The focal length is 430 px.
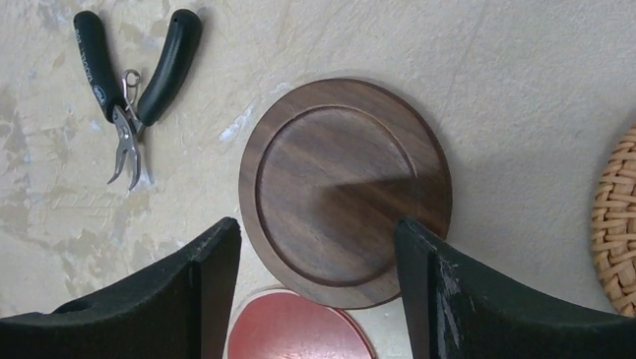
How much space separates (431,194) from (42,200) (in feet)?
0.819

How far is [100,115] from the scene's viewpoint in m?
0.238

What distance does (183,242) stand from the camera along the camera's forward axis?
216 millimetres

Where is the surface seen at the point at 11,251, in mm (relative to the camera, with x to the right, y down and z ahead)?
(-215, 50, 298)

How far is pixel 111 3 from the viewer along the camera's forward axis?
0.227m

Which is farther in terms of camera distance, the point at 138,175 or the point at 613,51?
the point at 138,175

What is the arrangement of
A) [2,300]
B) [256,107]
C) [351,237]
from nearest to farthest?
[351,237]
[256,107]
[2,300]

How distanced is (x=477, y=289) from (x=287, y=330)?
124 millimetres

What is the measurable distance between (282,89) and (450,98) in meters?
0.070

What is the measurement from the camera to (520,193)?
139 mm

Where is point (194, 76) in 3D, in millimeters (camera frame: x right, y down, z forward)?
(-58, -49, 203)

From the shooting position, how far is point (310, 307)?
182 mm

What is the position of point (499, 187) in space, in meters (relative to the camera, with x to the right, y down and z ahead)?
(0.061, 0.003, 0.142)

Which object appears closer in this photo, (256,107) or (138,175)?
(256,107)

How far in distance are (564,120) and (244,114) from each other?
0.409 ft

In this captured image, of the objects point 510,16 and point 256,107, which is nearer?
point 510,16

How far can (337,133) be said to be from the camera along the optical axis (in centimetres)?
16.1

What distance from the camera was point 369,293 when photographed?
163 mm

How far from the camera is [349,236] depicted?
0.163 meters

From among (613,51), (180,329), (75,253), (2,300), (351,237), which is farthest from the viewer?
(2,300)

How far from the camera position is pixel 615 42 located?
0.406 ft

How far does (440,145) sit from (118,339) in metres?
0.120
